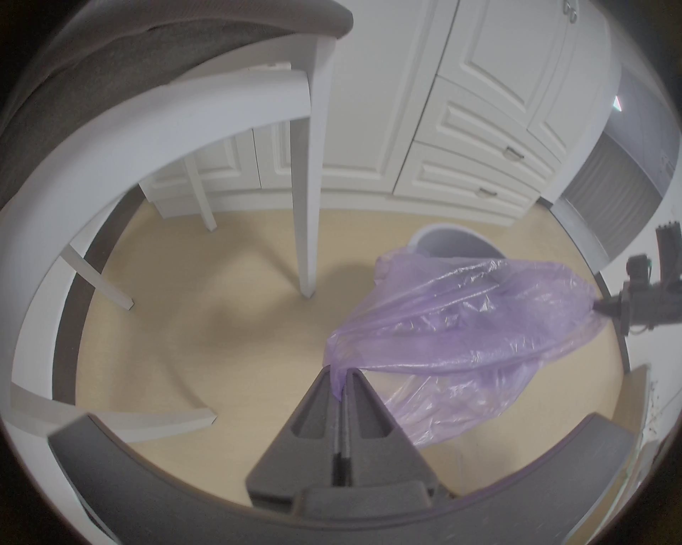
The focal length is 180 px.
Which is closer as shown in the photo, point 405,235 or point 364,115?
point 364,115

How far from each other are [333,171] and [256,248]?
297 millimetres

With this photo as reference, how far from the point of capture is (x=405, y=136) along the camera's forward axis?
0.392m

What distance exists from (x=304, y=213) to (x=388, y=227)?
1.382 ft

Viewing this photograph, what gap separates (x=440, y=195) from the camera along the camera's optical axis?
0.568 m

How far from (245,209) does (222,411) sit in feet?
1.790

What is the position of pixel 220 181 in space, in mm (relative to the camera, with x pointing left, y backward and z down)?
(333, -424, -255)

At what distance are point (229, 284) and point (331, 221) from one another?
34.0 centimetres

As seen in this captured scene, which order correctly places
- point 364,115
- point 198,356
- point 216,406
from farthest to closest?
1. point 364,115
2. point 198,356
3. point 216,406

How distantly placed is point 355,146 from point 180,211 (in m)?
0.591

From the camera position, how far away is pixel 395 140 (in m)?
0.402

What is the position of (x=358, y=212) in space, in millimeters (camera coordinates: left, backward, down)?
(-59, -601, -203)

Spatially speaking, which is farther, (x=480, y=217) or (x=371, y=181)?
(x=480, y=217)

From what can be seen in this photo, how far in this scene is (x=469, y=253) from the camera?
268mm

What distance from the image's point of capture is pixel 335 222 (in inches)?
21.97

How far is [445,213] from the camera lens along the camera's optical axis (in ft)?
2.156

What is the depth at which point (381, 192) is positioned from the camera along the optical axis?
21.60 inches

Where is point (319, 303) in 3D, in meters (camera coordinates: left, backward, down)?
(0.047, -0.405, 0.068)

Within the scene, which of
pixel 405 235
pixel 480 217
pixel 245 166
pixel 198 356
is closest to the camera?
pixel 198 356

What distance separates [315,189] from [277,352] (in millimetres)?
302

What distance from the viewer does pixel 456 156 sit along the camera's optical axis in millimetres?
439

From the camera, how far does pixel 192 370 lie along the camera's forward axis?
0.279 meters
